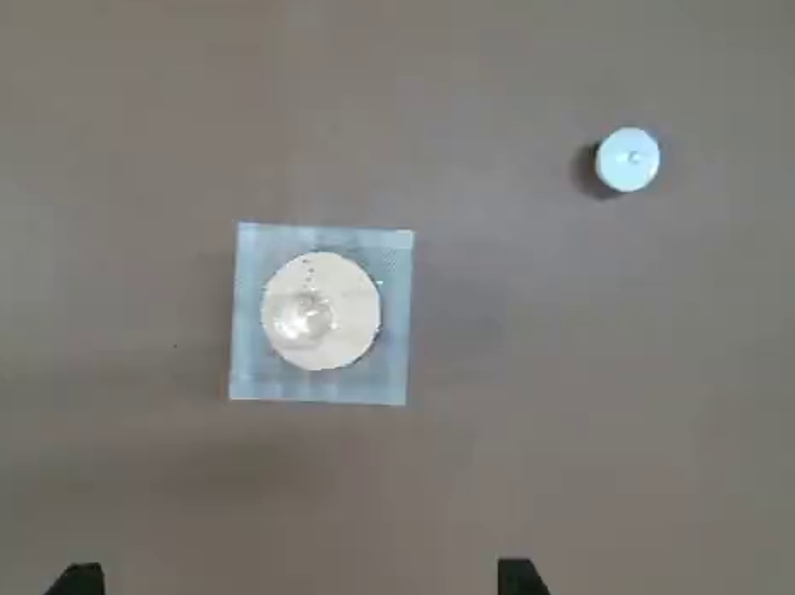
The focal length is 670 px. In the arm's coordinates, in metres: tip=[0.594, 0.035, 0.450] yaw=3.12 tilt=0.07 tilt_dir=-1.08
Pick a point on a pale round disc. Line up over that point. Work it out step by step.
Pale round disc: pixel (339, 347)
Spot straight below the gripper: (349, 384)
Error right in the picture ~ -0.007 m
Error up in the picture ~ 0.028 m
Picture right, in the arm's axes = (cos(yaw), sin(yaw)) = (cos(3.12), sin(3.12)) = (-1.000, 0.022)
Picture up, in the arm's axes = (-sin(yaw), cos(yaw)) = (-0.022, -1.000)
Move = error right * picture right + error up * picture up = -0.007 * (-1.000, 0.022) + 0.028 * (-0.022, -1.000) = (0.006, -0.028) m
Target = tip + move = (0.594, 0.035) + (0.006, -0.028) = (0.600, 0.007) m
Distance to move = sqrt(0.006**2 + (-0.028)**2) = 0.029 m
Already lined up (within 0.02 m)? 0.029 >= 0.02, so no
